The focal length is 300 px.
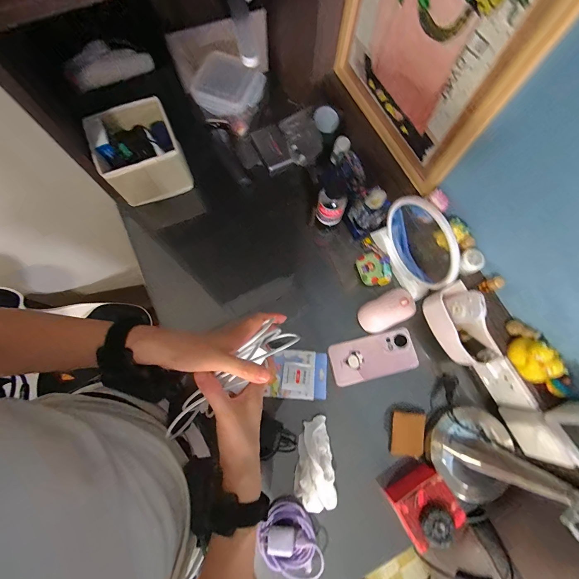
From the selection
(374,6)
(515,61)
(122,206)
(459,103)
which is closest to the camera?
(515,61)

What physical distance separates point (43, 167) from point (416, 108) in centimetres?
58.6

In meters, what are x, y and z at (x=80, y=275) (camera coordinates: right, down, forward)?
(-0.619, -0.042, 0.884)

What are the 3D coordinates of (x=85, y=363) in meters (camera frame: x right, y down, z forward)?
(-0.225, 0.081, 0.331)

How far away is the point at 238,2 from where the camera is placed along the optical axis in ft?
2.025

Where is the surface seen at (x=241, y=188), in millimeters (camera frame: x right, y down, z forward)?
(-135, -282, 836)

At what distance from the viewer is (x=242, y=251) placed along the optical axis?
3.188 ft

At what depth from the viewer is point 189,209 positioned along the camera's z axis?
771 millimetres

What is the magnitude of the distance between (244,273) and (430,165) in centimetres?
67.2

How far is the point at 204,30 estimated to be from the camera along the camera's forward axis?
0.637 m

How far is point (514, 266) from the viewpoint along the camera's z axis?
1.482ft

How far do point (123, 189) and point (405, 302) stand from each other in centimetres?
61.4

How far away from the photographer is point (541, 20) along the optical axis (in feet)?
0.923

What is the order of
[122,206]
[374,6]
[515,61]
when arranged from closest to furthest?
[515,61]
[374,6]
[122,206]

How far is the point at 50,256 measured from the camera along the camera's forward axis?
744 mm

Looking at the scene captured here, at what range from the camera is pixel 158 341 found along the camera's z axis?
30.5 centimetres

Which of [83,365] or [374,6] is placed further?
[374,6]

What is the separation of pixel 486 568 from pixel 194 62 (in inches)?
43.31

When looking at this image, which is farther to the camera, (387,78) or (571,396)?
(387,78)

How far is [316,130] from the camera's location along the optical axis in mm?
654

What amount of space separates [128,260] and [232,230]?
355 millimetres

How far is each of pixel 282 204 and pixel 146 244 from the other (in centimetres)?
40.0

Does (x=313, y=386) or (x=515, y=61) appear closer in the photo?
(x=515, y=61)
